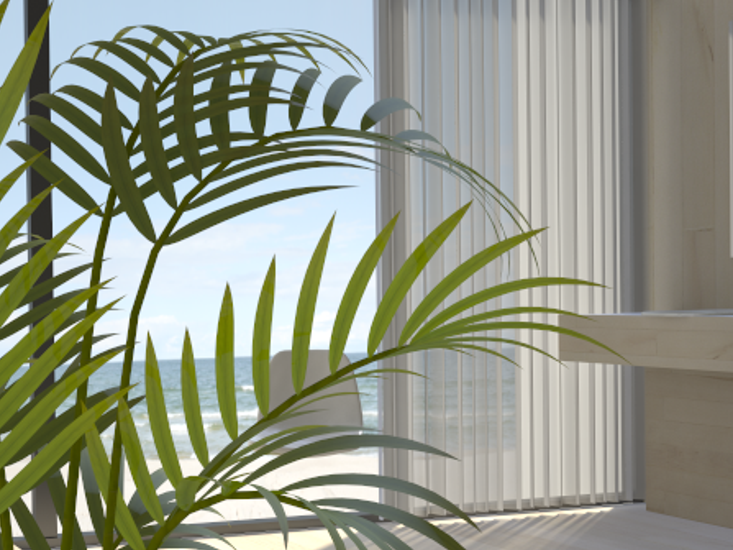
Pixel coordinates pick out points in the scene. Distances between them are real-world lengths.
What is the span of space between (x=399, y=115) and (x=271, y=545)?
1.65m

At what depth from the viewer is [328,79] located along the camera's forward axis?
52.0ft

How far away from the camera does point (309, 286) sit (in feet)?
3.88

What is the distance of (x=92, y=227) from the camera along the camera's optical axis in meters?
15.2

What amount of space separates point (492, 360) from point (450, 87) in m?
1.04

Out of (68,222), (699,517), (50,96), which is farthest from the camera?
(68,222)

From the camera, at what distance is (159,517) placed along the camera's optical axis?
125 cm

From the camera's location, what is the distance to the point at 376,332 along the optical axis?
1226 mm

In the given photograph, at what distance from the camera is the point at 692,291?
5761 millimetres

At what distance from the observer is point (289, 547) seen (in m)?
4.94

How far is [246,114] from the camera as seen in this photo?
51.4 ft

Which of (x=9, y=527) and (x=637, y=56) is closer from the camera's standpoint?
(x=9, y=527)

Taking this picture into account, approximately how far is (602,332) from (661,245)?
0.71 m

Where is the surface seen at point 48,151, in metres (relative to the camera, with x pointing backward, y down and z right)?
(-4.92, -0.42, -1.09)

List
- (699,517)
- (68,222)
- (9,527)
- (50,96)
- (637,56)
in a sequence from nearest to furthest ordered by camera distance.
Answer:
(9,527) → (50,96) → (699,517) → (637,56) → (68,222)

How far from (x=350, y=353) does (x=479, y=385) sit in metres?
10.3

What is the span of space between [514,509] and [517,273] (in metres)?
0.93

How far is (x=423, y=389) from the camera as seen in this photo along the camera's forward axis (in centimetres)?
543

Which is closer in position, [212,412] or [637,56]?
[637,56]

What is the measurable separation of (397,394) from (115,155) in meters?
4.19

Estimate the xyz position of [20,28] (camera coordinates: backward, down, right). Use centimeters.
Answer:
(-1505, -259, -363)

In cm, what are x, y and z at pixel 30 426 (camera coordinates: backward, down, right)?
(-110, 12, -26)

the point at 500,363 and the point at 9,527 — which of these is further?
the point at 500,363
